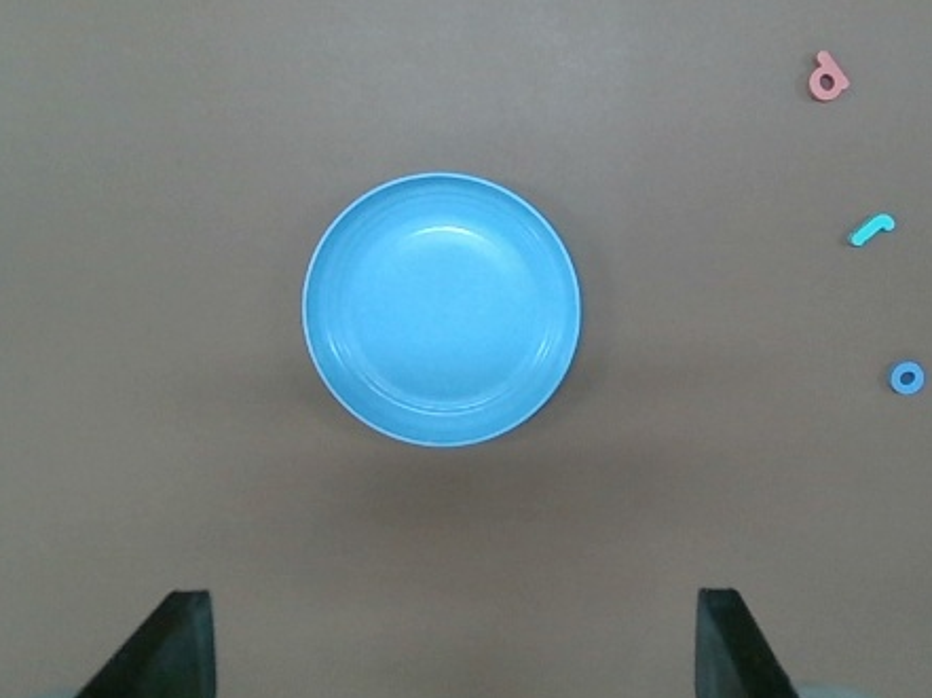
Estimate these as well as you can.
sideways move needed to align with the blue plate @ (440,307)? [cm] Tell me briefly. -> About 4.1 cm left.
Determine if the end effector, advanced 87 cm along its pointing direction, would still be short of the blue plate @ (440,307). True or false? -> false
